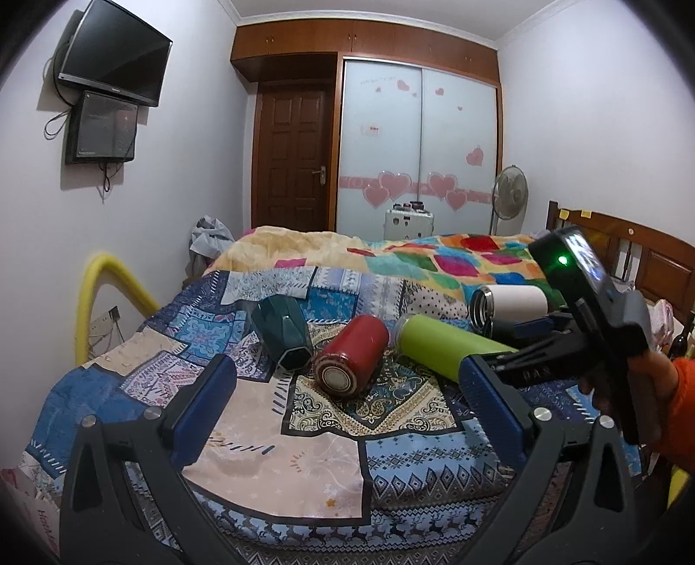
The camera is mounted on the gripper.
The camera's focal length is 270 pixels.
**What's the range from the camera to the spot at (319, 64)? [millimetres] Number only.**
1915

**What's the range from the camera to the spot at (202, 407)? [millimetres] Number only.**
77

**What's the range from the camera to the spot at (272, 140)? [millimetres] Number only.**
2502

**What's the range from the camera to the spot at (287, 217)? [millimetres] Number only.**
2786

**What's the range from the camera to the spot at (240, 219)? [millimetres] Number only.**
2677

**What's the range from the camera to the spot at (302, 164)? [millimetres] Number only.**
2597

